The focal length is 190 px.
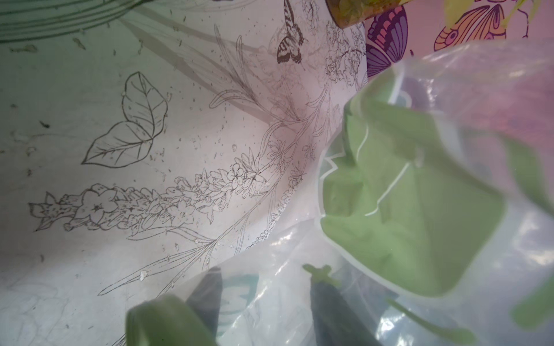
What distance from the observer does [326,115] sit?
348 mm

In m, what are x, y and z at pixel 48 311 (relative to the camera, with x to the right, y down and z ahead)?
(-0.119, 0.073, 0.105)

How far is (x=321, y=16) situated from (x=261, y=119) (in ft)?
0.78

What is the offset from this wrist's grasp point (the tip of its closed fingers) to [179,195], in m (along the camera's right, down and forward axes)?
(-0.071, -0.031, 0.062)

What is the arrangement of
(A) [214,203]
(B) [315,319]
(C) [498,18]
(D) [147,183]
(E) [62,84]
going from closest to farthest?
(B) [315,319] → (E) [62,84] → (D) [147,183] → (A) [214,203] → (C) [498,18]

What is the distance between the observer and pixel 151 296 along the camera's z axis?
0.467 feet

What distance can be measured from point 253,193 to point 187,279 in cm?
9.7

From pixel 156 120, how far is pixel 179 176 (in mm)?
42

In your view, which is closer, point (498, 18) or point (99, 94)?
point (99, 94)

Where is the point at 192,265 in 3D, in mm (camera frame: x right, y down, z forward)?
(-64, 77, 166)

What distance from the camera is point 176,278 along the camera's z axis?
15.6cm

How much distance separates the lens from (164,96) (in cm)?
14.8

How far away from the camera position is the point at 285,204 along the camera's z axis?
26.3cm

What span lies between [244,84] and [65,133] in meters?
0.15

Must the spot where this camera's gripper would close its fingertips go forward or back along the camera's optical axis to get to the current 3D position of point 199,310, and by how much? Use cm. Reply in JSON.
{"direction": "back", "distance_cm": 2.7}

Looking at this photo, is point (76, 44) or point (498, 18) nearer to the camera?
point (76, 44)

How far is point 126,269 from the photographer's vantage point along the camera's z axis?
5.16 inches

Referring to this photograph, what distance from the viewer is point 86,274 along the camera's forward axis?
0.12 meters

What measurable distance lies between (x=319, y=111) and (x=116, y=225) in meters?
0.30

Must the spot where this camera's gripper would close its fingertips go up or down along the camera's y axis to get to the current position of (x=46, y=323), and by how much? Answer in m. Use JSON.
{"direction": "down", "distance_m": 0.028}

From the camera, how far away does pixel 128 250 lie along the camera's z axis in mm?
132

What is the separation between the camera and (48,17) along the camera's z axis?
0.10 meters

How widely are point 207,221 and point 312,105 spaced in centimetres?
23.4

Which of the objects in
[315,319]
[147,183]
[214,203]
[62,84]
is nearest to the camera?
[315,319]

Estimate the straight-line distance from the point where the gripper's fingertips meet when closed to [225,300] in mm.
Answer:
28

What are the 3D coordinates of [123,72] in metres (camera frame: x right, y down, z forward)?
(-0.096, -0.060, 0.129)

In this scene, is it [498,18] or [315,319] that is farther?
[498,18]
